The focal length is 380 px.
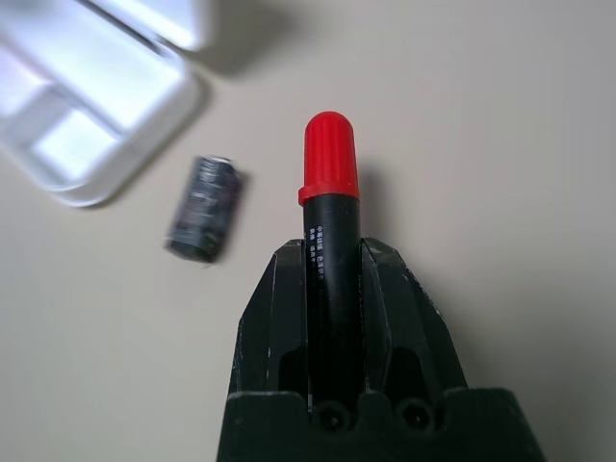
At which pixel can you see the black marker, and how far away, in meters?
(329, 261), 0.109 meters

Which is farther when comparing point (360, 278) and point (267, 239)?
point (267, 239)

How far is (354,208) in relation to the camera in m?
0.12

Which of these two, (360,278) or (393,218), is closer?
(360,278)

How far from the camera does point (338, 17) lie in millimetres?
194

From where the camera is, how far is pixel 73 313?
15.5 cm

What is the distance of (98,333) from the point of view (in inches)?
5.94

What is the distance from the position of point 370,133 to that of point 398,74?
0.04 metres

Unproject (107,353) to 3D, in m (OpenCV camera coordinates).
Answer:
(-0.076, 0.048, 0.147)

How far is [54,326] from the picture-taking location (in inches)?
6.06

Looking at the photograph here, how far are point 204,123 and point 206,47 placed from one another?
4.8 cm

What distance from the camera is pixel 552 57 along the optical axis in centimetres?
17.0

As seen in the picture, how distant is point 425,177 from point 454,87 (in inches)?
1.90

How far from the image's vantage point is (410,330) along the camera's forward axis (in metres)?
0.08

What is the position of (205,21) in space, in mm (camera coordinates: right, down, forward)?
(-41, -90, 161)

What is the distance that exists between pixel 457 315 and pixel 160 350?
11.3 centimetres

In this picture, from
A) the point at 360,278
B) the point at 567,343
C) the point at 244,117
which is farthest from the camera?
the point at 244,117

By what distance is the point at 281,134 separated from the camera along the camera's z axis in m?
0.17
